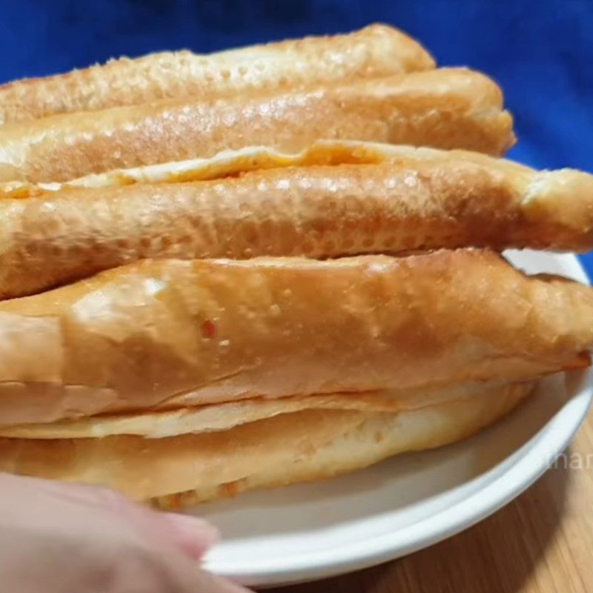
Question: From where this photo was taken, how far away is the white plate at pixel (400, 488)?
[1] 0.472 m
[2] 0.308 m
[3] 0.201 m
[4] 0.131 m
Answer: 1

